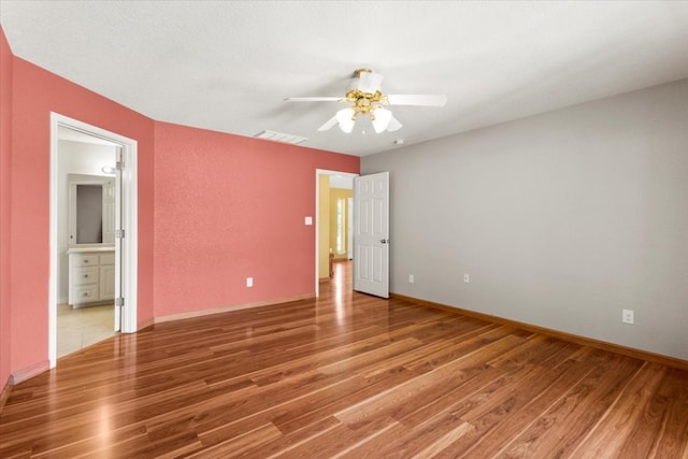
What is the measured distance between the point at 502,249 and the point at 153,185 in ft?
14.2

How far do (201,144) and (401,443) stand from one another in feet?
13.0

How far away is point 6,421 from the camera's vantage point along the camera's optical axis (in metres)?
1.91

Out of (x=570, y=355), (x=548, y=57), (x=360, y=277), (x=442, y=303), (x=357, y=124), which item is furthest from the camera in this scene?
(x=360, y=277)

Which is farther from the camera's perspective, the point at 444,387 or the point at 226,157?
the point at 226,157

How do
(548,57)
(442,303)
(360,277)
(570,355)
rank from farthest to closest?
(360,277) → (442,303) → (570,355) → (548,57)

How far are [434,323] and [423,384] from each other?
164 cm

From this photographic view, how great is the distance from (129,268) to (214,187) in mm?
1397

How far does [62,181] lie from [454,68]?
558 cm

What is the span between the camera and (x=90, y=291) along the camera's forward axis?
4.53 meters

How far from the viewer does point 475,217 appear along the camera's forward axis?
4199 millimetres

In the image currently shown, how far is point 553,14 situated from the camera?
1.87 meters

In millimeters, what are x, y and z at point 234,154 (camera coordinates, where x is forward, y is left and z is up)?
(4406, 1515, 1045)

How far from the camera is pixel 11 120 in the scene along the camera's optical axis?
7.54ft

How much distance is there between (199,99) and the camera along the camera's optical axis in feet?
10.3

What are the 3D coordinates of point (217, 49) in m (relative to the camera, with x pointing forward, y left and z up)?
(2.23, 0.89, 1.26)

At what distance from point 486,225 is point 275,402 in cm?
325

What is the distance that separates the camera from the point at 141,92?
2.96m

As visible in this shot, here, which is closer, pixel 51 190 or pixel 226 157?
pixel 51 190

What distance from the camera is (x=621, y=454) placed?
170 centimetres

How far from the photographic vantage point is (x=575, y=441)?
1795mm

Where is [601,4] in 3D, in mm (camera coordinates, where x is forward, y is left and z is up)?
(1786, -1449, 1265)

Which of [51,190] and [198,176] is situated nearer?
[51,190]
